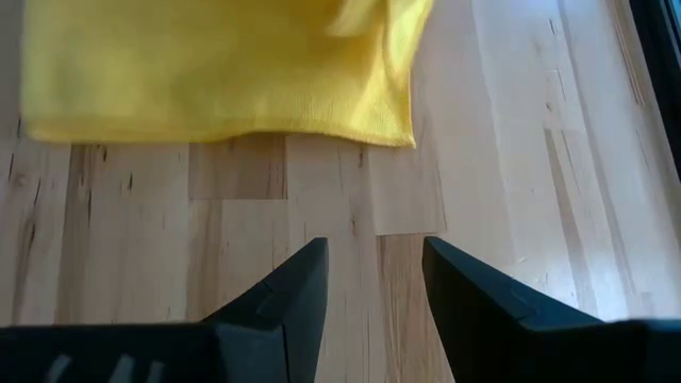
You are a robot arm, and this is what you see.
The yellow cloth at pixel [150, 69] is how far from the camera? [inches]
About 6.1 in.

With depth held fixed, what translation aligns the gripper with the yellow cloth? [inches]
Left: 3.9 in, up: 2.1 in.

